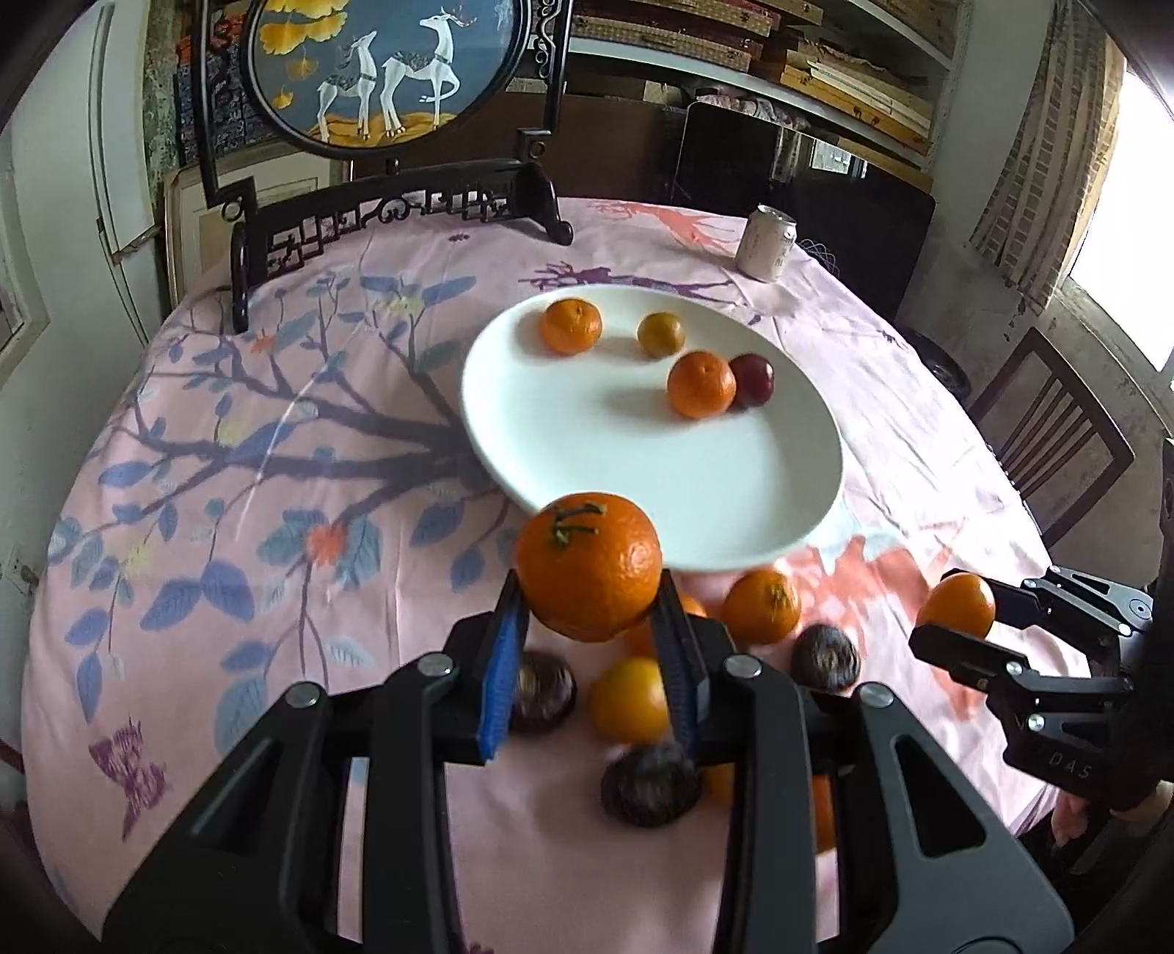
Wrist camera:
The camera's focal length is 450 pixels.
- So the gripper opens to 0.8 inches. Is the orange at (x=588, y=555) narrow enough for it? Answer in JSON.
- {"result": false}
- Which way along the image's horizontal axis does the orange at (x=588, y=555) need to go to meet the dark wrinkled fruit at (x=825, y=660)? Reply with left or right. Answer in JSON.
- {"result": "right"}
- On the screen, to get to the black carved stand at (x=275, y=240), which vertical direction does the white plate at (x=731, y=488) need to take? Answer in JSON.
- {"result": "up"}
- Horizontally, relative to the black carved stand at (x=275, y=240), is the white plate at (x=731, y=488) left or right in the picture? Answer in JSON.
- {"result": "right"}
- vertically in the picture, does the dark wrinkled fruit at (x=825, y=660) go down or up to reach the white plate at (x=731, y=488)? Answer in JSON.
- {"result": "up"}
